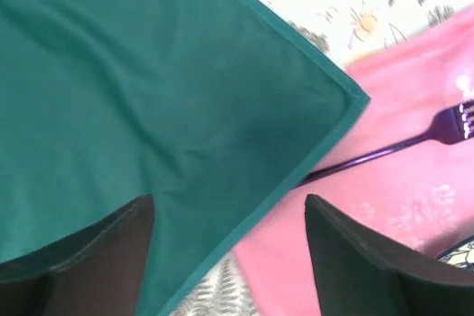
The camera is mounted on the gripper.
### Would turning the camera left reduce the error in centring the purple fork at (468, 120)?
no

### To put the purple fork at (468, 120) at the image centre by sliding the object itself, should it move right or left?
left

